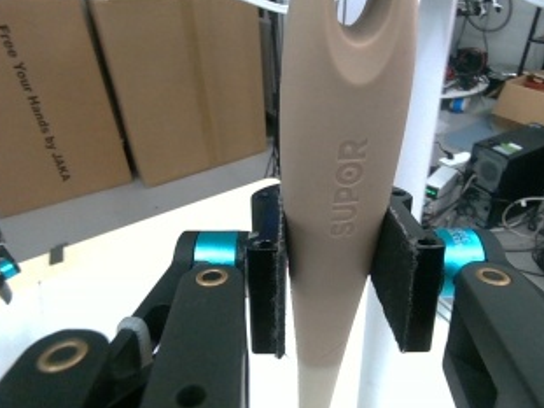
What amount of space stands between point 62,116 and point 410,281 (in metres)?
1.996

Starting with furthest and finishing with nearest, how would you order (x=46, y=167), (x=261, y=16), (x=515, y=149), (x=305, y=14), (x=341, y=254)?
(x=261, y=16) → (x=46, y=167) → (x=515, y=149) → (x=341, y=254) → (x=305, y=14)

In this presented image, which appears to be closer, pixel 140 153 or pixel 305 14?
pixel 305 14

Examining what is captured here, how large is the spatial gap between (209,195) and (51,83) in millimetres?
846

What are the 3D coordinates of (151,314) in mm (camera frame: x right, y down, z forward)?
(-22, 20, 70)

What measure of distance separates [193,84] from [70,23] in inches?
21.96

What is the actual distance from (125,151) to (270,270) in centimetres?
218.4

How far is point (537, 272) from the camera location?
4.666 feet

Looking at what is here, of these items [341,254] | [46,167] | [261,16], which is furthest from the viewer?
[261,16]

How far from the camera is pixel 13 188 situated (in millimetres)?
1825

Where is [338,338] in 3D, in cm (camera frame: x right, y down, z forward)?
(2.2, 4.4, 12.3)

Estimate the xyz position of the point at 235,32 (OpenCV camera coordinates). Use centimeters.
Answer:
(-17.9, -84.2, 186.4)

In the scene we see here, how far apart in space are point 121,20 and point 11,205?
102.4cm

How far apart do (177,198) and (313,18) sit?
195.7cm

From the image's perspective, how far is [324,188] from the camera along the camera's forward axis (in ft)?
0.262

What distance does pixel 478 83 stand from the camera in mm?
2789

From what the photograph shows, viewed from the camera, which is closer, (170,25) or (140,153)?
(170,25)

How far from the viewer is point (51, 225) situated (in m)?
1.825

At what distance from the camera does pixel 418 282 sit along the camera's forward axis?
2.96 inches

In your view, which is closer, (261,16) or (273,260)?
(273,260)

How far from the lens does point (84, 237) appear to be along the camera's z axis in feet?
5.671

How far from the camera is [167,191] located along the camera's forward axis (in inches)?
79.25

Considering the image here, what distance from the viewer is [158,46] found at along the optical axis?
1.733 metres
